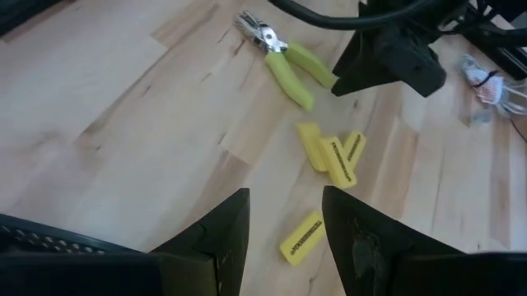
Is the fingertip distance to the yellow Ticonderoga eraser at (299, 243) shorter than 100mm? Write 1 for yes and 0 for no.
0
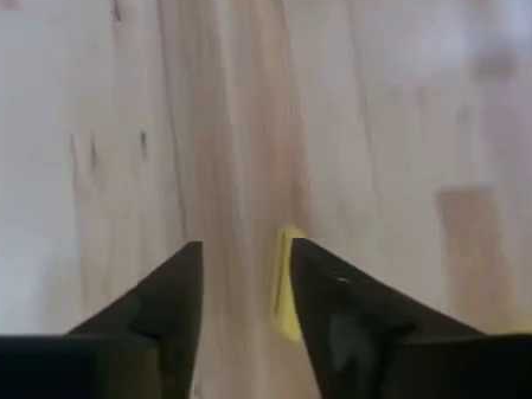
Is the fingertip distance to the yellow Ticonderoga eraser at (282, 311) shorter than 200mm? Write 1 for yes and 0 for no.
1
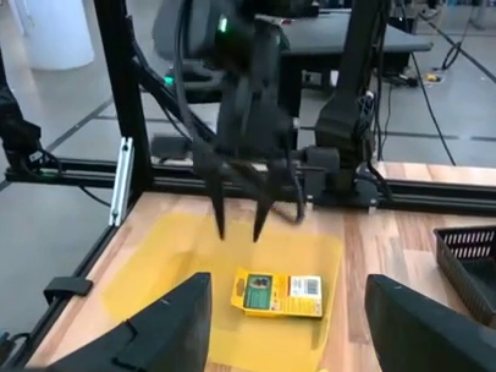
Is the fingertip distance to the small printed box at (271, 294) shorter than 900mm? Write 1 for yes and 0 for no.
1
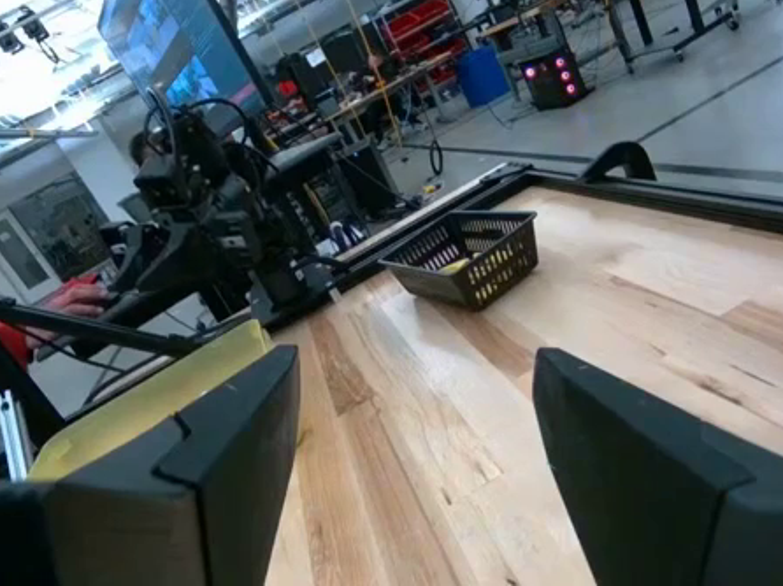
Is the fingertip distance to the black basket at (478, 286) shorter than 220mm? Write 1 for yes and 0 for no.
0
